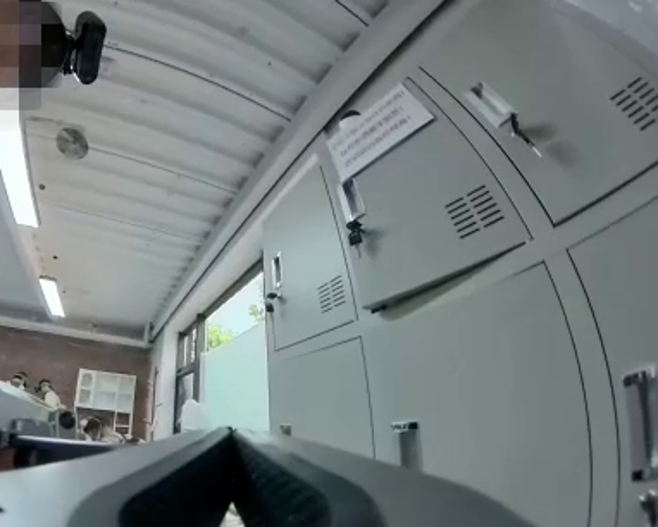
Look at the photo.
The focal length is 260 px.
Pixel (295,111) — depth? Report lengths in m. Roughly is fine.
1.62 m
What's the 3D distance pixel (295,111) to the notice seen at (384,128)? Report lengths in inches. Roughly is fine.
52 in
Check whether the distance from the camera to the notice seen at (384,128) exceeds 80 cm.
no
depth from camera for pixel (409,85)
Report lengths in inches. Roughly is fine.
21 in
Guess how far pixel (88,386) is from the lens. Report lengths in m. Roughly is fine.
2.66 m
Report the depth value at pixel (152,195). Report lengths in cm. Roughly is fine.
178 cm
